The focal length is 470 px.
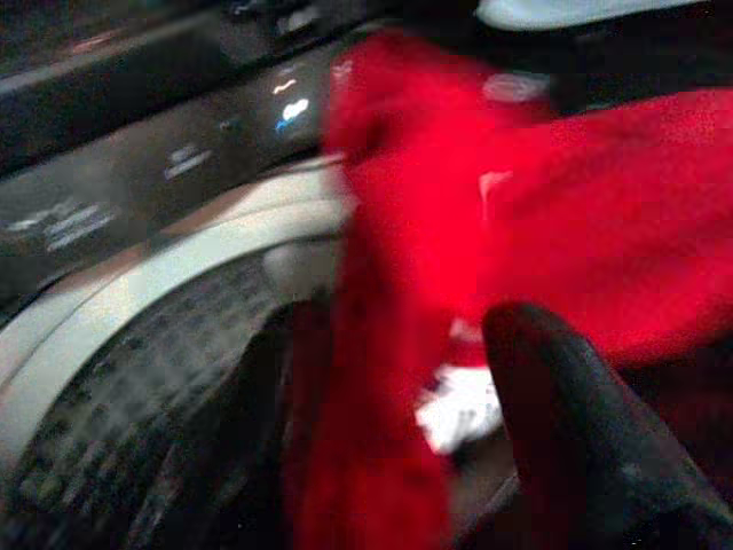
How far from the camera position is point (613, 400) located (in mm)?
64

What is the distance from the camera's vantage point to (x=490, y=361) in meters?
0.10

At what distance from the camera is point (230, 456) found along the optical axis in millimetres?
59

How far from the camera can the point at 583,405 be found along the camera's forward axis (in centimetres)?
6.4

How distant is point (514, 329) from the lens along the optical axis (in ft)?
0.28

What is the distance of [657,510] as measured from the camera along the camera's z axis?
54 mm

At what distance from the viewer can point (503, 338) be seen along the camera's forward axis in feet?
0.30

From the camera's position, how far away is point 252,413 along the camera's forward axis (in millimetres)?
65

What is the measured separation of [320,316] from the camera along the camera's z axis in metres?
0.09

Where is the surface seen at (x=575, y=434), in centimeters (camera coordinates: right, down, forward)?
(2.8, 2.2, 6.2)
